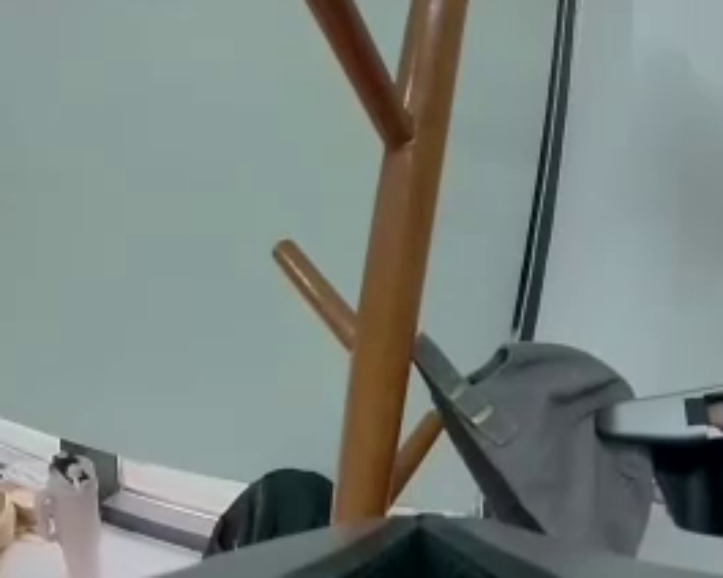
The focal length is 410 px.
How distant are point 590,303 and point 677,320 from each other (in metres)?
0.121

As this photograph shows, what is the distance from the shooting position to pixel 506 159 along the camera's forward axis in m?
0.684

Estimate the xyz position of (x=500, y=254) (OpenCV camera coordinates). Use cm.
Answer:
(24.1, -6.2, 69.0)

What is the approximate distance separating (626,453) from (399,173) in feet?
0.806

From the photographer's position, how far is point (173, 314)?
0.740 meters

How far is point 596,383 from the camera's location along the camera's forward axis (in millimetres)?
265

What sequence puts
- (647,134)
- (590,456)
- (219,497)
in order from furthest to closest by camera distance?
1. (219,497)
2. (647,134)
3. (590,456)

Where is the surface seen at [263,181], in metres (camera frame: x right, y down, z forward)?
(-0.175, -0.191, 0.720)

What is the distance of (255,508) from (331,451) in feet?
0.563

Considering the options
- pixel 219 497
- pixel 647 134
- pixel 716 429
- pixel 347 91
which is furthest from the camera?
pixel 219 497

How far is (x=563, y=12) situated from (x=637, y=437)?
78.1 centimetres

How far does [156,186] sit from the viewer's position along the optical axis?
2.417ft

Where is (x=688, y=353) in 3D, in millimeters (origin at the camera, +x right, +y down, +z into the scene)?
(425, 79, 434)

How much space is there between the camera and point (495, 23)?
677mm

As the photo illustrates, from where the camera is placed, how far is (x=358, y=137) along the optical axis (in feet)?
2.313

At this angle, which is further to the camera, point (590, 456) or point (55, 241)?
point (55, 241)

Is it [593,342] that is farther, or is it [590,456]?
[593,342]

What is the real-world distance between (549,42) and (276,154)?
547mm

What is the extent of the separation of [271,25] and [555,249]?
66.0 cm

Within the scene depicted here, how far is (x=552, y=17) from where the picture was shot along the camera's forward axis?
66.5cm

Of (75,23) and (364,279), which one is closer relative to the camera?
(364,279)

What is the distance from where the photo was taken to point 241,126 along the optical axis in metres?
0.722

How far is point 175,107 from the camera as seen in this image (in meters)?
0.731
